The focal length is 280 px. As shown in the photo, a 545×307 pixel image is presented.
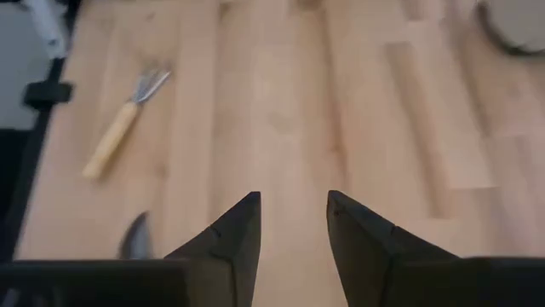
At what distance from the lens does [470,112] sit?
28.4cm

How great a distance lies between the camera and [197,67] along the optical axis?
13.05 inches

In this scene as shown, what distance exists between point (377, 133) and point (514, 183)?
13.2 centimetres

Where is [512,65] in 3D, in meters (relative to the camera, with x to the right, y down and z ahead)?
(0.263, -0.097, 0.298)

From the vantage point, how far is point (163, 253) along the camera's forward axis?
0.856 feet

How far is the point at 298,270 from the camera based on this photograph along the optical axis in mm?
247

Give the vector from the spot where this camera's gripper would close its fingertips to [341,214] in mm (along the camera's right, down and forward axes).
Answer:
(12, 1, -20)

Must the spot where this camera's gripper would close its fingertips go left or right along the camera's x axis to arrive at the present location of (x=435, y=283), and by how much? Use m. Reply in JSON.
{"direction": "right", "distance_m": 0.018}

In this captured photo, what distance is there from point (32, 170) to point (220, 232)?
34.3 cm

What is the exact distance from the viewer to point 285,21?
0.344 m

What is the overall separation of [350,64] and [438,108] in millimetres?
105

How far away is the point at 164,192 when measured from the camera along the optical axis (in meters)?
0.282

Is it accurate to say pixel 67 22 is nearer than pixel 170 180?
No

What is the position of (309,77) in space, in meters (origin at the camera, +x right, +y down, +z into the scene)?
(0.044, -0.088, 0.314)

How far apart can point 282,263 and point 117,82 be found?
0.934ft

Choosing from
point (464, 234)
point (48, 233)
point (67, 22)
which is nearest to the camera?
point (464, 234)

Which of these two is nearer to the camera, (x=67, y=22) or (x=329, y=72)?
(x=329, y=72)

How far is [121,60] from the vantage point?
346 mm

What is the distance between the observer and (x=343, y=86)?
12.06 inches

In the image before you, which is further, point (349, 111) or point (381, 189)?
point (349, 111)

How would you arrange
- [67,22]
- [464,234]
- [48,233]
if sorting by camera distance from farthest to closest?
[67,22] → [48,233] → [464,234]

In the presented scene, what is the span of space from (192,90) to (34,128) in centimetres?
19.2

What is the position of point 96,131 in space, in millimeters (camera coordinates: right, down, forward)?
(-199, -26, 313)

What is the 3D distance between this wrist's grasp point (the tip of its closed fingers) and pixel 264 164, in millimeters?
175

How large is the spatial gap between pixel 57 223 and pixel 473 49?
1.597 ft

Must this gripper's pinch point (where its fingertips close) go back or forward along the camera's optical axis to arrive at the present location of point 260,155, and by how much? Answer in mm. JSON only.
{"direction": "forward", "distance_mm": 178}

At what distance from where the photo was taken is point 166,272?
3.5cm
